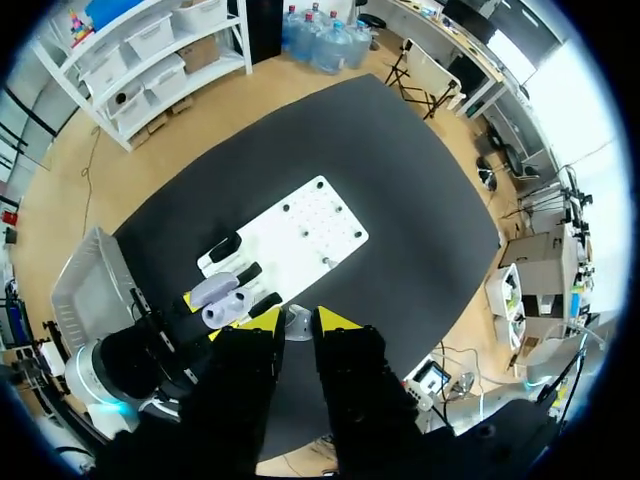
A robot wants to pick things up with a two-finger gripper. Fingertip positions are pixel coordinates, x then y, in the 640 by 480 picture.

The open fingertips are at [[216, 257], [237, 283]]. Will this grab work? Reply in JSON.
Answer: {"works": false, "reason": "finger_hits_object"}

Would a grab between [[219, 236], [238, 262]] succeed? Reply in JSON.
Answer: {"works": true}

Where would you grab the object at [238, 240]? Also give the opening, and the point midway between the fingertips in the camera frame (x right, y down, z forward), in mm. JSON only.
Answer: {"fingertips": [[221, 238], [235, 260]], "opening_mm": 49, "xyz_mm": [-141, 29, 362]}

